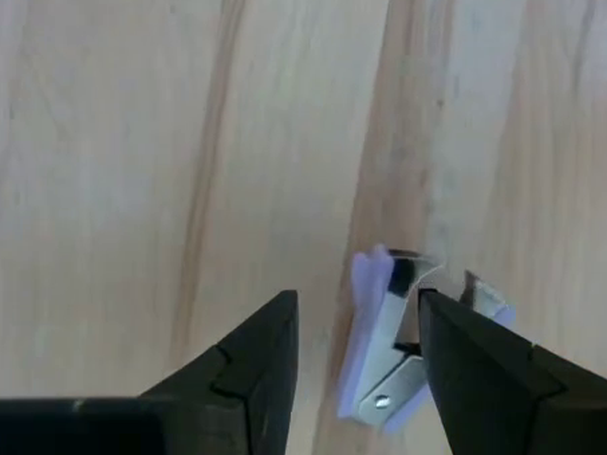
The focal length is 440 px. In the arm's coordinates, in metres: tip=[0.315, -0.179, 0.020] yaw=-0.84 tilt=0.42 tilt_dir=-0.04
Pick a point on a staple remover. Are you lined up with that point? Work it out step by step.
Staple remover: at (382, 344)
Spot straight below the gripper: (326, 287)
Error right in the picture ≈ 0.013 m
Error up in the picture ≈ -0.016 m
Picture right, in the arm's axes = (cos(yaw), sin(yaw)) = (cos(-0.84), sin(-0.84)) = (0.667, -0.745)
Picture up, in the arm's axes = (-sin(yaw), cos(yaw)) = (0.745, 0.667)
Move = error right × picture right + error up × picture up = 0.013 × (0.667, -0.745) + (-0.016) × (0.745, 0.667) = (-0.003, -0.020) m
New position = tip + move = (0.315, -0.179) + (-0.003, -0.020) = (0.312, -0.199) m
Length of the move = √((-0.003)² + (-0.020)²) = 0.02022 m
Lined up (within 0.02 m)? 0.02022 ≥ 0.02, so no
